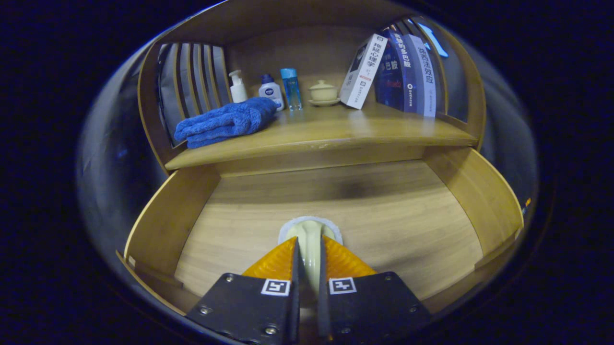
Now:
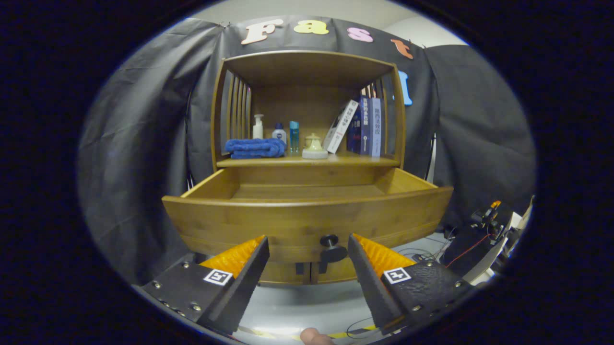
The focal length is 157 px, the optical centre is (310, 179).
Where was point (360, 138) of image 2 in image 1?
[401, 86]
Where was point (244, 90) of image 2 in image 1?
[206, 50]
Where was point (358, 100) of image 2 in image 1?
[386, 36]
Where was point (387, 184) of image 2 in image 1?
[451, 170]
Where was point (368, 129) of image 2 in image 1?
[412, 74]
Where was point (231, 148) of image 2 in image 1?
[181, 135]
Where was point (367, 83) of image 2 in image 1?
[390, 22]
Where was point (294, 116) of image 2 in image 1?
[289, 64]
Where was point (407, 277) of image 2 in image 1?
on the gripper
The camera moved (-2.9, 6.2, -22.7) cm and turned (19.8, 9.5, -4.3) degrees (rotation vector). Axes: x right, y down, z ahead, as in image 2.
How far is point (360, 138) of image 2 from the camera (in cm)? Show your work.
In image 1: (401, 86)
Lens distortion: too large to triangulate
Depth ~ 55.0 cm
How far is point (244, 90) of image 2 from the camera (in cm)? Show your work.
In image 1: (206, 50)
Lens distortion: too large to triangulate
Depth ~ 51.5 cm
